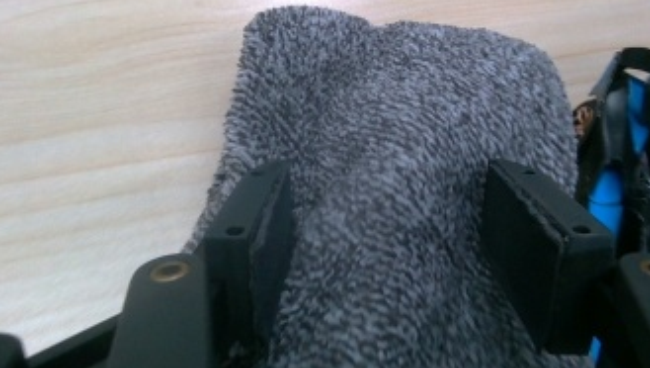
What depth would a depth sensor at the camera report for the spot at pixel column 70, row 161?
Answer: Around 12.8 cm.
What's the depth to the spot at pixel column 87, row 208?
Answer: 12.4 cm.
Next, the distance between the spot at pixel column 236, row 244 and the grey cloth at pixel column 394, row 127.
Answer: approx 4.3 cm
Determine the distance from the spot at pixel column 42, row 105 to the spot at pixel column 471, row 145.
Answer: Just about 12.6 cm.
